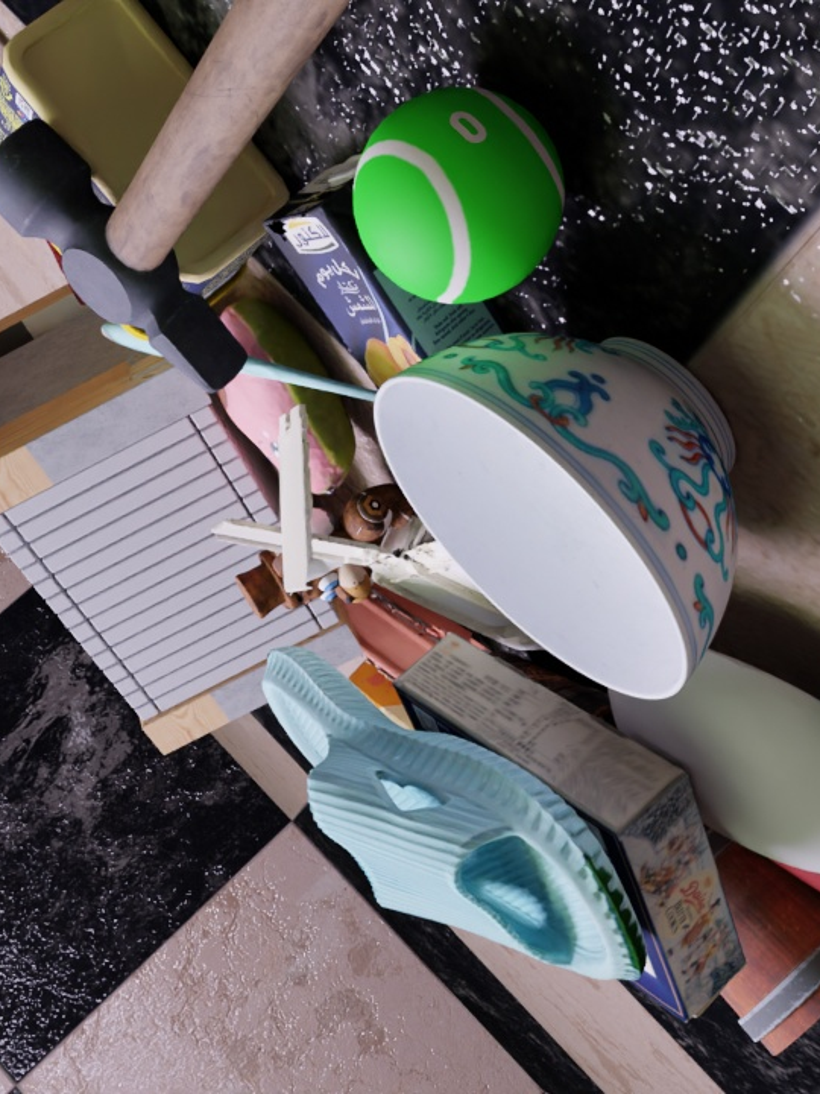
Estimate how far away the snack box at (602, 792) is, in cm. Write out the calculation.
Edge pixels: (447, 635), (734, 976)
Actual span ≈ 20.0 cm
Apparent span = √((734 − 447)² + (976 − 635)²) = 446 px
Focal length ≈ 1390 px
Distance from the camera = focal length × actual span / apparent span = 1390 × 20.0 / 446 = 62.3 cm
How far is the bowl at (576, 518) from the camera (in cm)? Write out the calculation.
Edge pixels: (615, 337), (613, 691)
Actual span ≈ 12.3 cm
Apparent span = √((615 − 613)² + (691 − 337)²) = 354 px
Distance from the camera = focal length × actual span / apparent span = 1390 × 12.3 / 354 = 48.3 cm
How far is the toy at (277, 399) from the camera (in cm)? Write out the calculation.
Edge pixels: (221, 309), (348, 476)
Actual span ≈ 11.0 cm
Apparent span = √((348 − 221)² + (476 − 309)²) = 210 px
Distance from the camera = focal length × actual span / apparent span = 1390 × 11.0 / 210 = 72.8 cm
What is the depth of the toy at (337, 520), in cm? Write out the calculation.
Edge pixels: (392, 484), (260, 617)
Actual span ≈ 10.3 cm
Apparent span = √((392 − 260)² + (617 − 484)²) = 187 px
Distance from the camera = focal length × actual span / apparent span = 1390 × 10.3 / 187 = 76.6 cm
